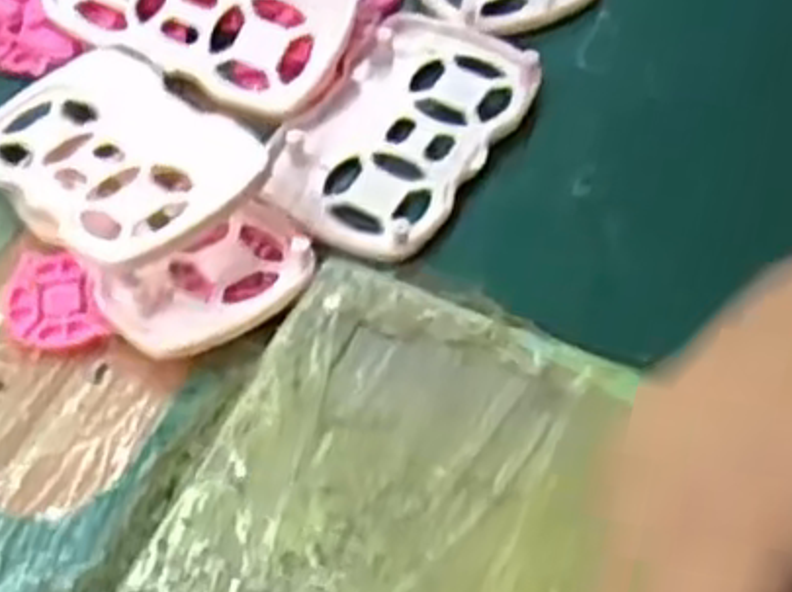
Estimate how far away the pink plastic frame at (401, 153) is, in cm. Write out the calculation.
Edge pixels: (477, 33), (318, 243)
Real size: about 7.6 cm
Size in pixels = sqrt((477 - 318)^2 + (243 - 33)^2) = 263 px
Focal length: about 1250 px
Distance from the camera = focal length * real size / size in pixels = 1250 * 7.6 / 263 = 36.1 cm
